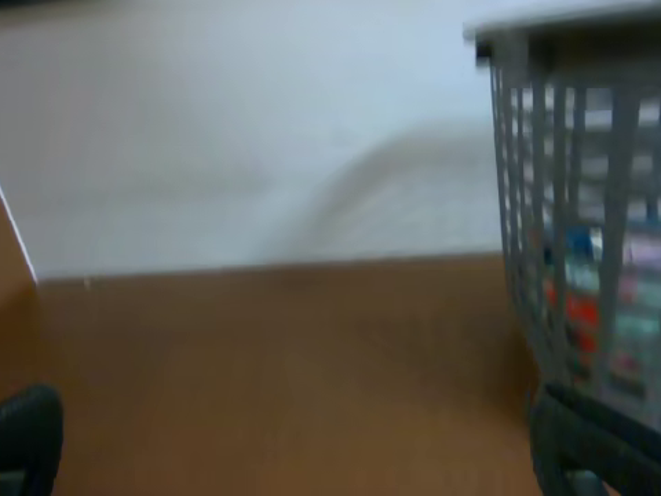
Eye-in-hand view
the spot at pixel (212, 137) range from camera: 0.587 m
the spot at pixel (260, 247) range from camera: 0.646 m
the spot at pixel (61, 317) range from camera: 0.568 m
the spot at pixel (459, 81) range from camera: 0.546 m
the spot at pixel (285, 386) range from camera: 0.408 m
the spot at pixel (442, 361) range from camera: 0.417 m
